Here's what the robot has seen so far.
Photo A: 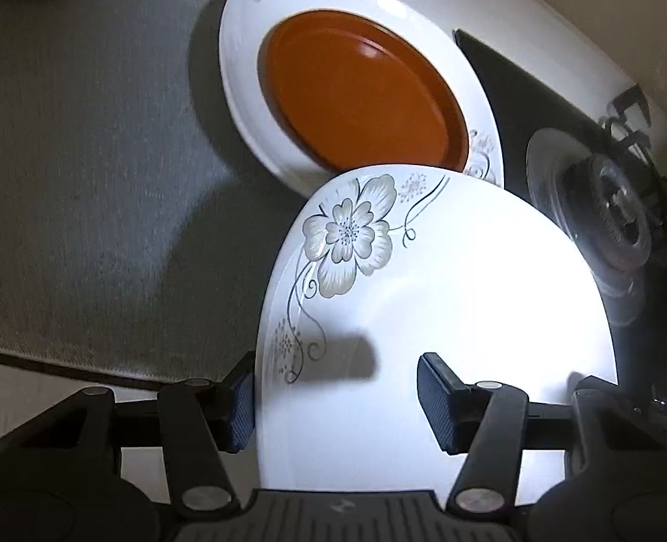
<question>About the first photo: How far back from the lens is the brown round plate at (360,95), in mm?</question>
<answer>Approx. 273 mm.</answer>
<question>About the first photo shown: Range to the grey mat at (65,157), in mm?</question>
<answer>Approx. 177 mm.</answer>
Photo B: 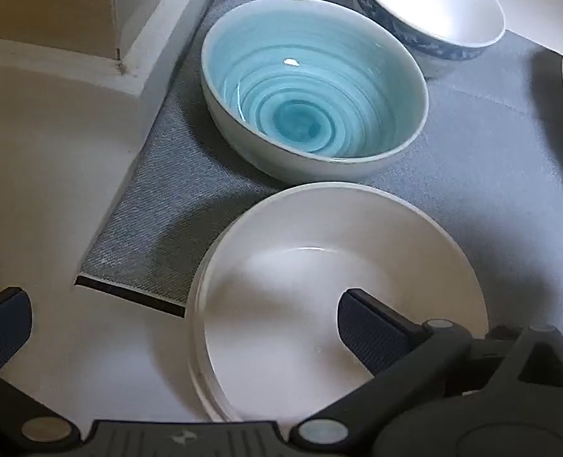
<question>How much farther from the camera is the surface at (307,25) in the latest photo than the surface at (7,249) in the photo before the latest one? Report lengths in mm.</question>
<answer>108 mm.</answer>
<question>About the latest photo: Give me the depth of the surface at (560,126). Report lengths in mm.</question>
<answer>Approx. 329 mm.</answer>
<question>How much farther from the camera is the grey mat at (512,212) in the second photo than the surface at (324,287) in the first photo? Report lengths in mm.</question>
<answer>118 mm.</answer>
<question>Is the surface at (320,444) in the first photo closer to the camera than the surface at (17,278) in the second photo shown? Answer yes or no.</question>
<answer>Yes.</answer>
